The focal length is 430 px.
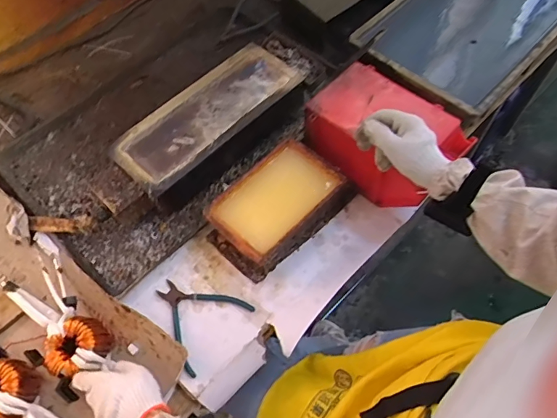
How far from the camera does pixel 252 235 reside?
654 millimetres

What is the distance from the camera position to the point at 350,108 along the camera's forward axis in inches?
27.49

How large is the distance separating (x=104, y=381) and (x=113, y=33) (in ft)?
2.580

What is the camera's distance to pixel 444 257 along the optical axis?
1.596 m

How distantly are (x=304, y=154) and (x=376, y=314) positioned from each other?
98.3cm

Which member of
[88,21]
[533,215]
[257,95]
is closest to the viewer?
[533,215]

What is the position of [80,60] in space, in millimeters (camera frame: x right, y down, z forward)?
(-448, -335, 967)

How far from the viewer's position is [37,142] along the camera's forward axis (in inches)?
32.74

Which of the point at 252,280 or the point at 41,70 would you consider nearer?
the point at 252,280

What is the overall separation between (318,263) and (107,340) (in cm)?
33.7

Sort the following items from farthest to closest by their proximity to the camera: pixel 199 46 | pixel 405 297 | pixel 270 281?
pixel 405 297 > pixel 199 46 > pixel 270 281

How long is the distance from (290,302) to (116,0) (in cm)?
88.6

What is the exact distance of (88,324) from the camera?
2.019 feet

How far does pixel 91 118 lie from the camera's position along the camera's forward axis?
2.843ft

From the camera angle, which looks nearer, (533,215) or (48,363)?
(533,215)

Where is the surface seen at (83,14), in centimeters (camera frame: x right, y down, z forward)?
(-47.6, -47.4, 104.2)

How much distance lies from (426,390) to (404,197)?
0.281 m

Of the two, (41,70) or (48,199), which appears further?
(41,70)

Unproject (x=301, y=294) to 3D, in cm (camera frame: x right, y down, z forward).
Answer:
(3.5, 13.1, 65.6)

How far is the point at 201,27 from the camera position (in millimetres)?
928

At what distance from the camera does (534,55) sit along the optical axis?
2.640 feet

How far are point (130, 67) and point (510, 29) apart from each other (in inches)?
41.37

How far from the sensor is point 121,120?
0.856 metres
